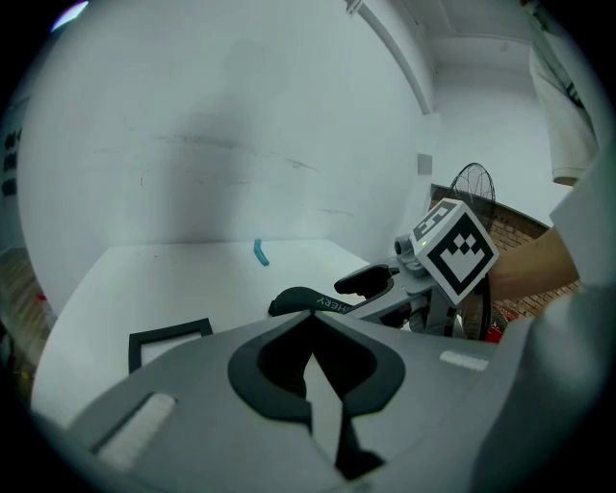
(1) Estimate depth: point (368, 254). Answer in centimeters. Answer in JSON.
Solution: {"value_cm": 105.2}
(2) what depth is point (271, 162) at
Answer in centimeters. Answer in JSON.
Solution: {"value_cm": 40.3}
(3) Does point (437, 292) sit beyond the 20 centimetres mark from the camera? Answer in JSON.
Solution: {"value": false}
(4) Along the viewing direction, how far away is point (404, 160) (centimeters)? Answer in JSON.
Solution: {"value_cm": 91.5}
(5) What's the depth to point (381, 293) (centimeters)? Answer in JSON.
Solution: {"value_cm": 13.8}
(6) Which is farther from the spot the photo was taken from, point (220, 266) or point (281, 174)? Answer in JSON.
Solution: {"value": "point (281, 174)"}
